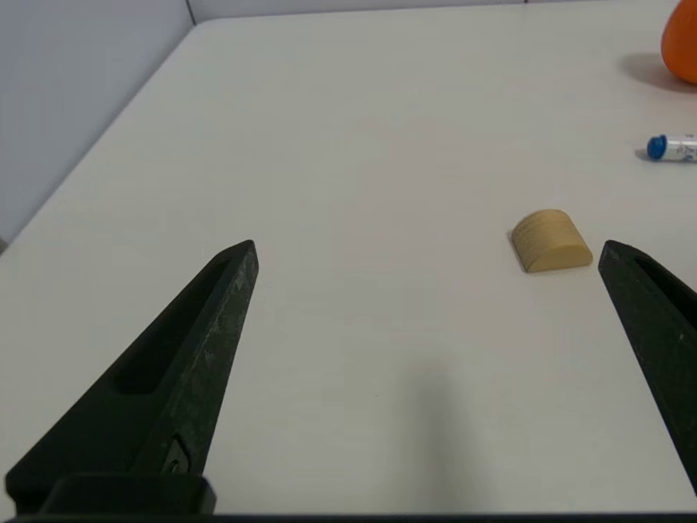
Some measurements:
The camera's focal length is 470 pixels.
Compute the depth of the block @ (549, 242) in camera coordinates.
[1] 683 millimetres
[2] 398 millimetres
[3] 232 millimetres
3
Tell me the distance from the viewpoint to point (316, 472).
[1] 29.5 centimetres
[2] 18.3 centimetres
2
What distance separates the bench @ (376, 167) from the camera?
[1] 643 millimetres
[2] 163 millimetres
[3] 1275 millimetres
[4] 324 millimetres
4
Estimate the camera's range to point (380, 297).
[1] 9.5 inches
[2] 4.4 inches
1
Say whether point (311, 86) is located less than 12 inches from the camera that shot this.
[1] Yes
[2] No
2
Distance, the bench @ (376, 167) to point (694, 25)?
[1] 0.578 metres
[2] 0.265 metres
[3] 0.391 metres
2
